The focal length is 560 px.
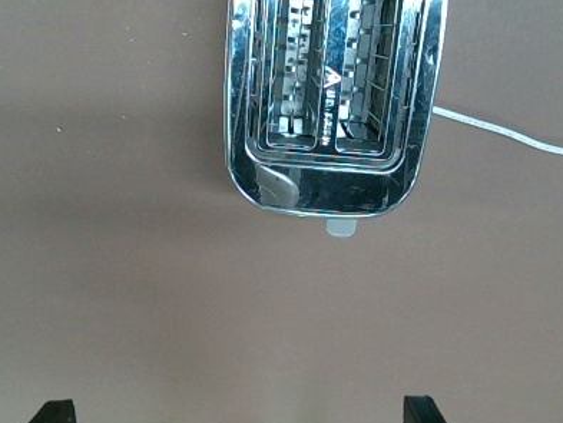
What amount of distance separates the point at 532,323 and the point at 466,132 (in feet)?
0.807

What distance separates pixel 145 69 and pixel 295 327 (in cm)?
33.7

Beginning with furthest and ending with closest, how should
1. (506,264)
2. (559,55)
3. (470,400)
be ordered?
(470,400) → (506,264) → (559,55)

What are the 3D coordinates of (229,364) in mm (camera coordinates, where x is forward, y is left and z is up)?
(675, 63, -186)

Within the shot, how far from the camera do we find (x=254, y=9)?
38.7 cm

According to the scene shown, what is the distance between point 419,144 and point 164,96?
11.37 inches

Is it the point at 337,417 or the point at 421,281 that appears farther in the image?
the point at 337,417

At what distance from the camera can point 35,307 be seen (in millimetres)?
655

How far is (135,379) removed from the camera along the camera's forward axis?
68.2cm

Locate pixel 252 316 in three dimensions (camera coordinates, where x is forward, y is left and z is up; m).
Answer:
(0.655, 0.034, -0.123)

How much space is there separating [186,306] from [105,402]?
0.173 meters

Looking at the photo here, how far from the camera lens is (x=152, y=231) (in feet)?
2.051

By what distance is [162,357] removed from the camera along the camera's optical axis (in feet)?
2.207

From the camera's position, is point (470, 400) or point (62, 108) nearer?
point (62, 108)

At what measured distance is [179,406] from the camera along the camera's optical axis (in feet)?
2.273

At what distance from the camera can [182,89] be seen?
0.579 meters

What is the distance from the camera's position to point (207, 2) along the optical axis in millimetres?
553

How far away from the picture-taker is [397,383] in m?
0.679

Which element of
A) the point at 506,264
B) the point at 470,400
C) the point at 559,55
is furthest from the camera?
the point at 470,400

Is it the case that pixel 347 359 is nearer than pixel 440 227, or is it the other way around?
pixel 440 227

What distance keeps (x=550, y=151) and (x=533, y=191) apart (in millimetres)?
46

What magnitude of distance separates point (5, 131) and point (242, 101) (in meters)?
0.329

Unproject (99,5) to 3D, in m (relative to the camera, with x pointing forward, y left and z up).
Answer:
(0.554, 0.184, 0.209)
